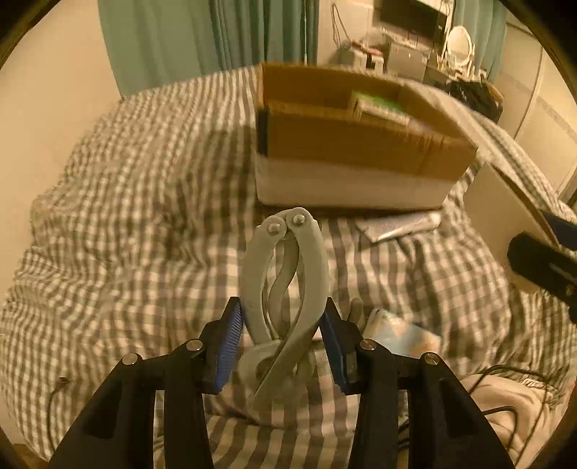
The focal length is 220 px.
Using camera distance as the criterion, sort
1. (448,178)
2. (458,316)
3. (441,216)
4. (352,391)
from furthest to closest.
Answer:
(441,216) → (448,178) → (458,316) → (352,391)

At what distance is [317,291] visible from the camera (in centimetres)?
10.4

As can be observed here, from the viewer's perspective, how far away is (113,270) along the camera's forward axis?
223 mm

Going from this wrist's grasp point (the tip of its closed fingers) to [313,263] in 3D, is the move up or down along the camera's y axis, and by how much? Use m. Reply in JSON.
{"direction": "up", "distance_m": 0.027}

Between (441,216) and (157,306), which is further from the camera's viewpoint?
(441,216)

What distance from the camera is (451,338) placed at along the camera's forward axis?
0.14 meters

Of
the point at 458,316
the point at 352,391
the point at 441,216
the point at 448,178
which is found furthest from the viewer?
the point at 441,216

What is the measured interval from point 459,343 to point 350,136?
0.20 metres

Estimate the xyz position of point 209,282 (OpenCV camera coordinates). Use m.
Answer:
(-0.059, 0.030, 0.180)

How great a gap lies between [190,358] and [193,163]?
249 millimetres

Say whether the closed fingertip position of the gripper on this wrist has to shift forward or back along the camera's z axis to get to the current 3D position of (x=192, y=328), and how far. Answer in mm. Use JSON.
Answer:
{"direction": "forward", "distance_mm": 32}

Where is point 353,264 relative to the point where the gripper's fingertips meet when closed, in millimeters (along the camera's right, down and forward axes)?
(63, -19, 52)

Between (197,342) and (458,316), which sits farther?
(458,316)

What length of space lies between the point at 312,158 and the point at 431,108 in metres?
0.21

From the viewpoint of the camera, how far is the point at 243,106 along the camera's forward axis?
33.7 centimetres

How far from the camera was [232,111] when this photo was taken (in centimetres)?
33.1

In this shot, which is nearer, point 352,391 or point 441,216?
point 352,391

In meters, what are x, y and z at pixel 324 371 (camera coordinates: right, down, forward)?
(0.033, 0.089, 0.139)

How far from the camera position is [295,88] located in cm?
24.8

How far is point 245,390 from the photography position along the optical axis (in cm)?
13.6

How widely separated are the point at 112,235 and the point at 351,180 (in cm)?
27.9

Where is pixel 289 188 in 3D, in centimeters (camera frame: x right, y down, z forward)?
(0.9, -4.8, 17.9)

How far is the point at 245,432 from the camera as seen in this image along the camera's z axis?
0.395ft

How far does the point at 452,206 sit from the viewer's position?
0.740 ft

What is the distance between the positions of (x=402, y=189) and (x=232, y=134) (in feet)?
0.78

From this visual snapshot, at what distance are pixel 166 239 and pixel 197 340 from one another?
18.7 cm

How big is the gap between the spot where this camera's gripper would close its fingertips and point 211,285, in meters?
0.07
